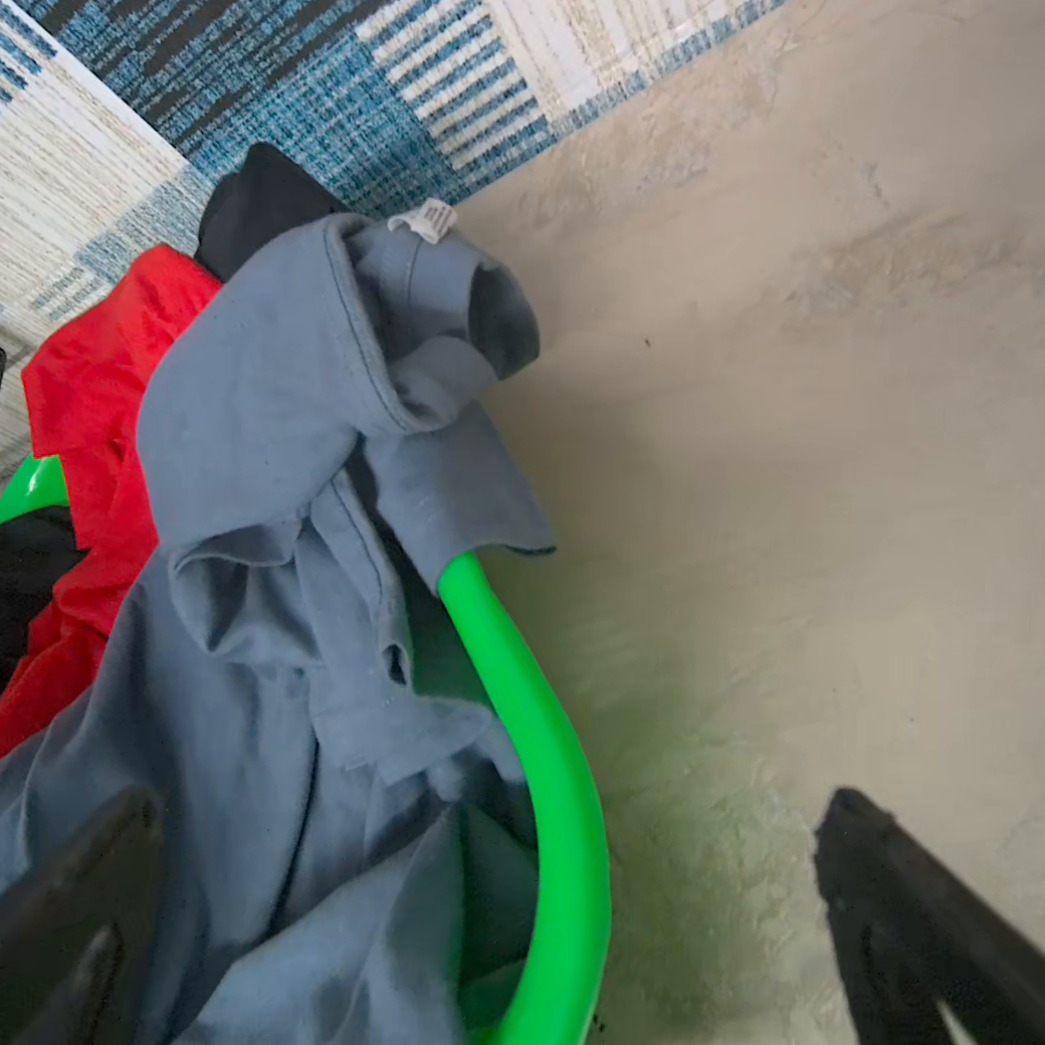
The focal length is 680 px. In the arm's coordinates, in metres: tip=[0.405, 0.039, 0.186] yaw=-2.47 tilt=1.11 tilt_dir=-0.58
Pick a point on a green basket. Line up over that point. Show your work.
Green basket: at (546, 1021)
Where the gripper would land: (767, 864)
Offset right in the picture ≈ -0.031 m
Offset up in the picture ≈ -0.029 m
Picture right, in the arm's axes = (cos(yaw), sin(yaw)) = (cos(-2.47), sin(-2.47)) = (-0.783, -0.622)
Picture up, in the arm's axes = (-sin(yaw), cos(yaw)) = (0.622, -0.783)
Move = offset right × picture right + offset up × picture up = -0.031 × (-0.783, -0.622) + (-0.029) × (0.622, -0.783) = (0.006, 0.042) m
Target = tip + move = (0.405, 0.039) + (0.006, 0.042) = (0.411, 0.081) m
Distance to move = √(0.006² + 0.042²) = 0.042 m
Lined up before the move (within 0.02 m)? 0.042 ≥ 0.02, so no
